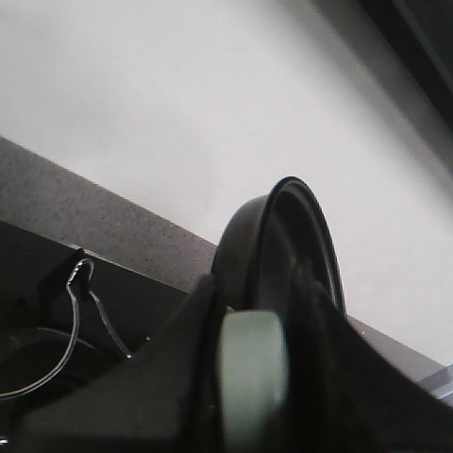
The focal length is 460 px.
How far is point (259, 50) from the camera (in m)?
0.421
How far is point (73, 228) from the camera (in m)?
0.423
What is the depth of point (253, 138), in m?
0.494
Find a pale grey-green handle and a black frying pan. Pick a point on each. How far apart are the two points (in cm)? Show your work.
Pale grey-green handle: pixel (249, 373), depth: about 8.5 cm
Black frying pan: pixel (292, 245), depth: about 25.2 cm
Offset across the image: about 2.0 cm
Depth offset = 25.2 - 8.5 = 16.7 cm
Distance = sqrt(offset across the image^2 + depth offset^2) = sqrt(2.0^2 + 16.7^2) = 16.8 cm
